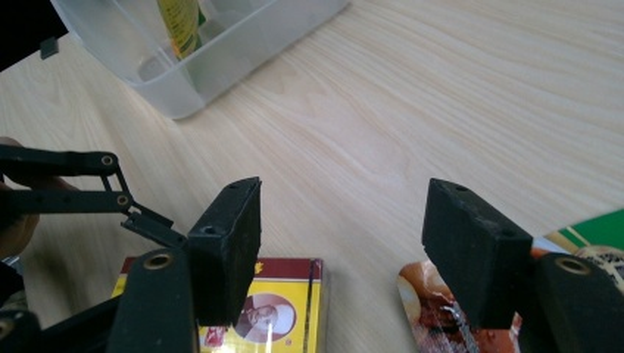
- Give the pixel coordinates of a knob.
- This photo doesn't show any knob.
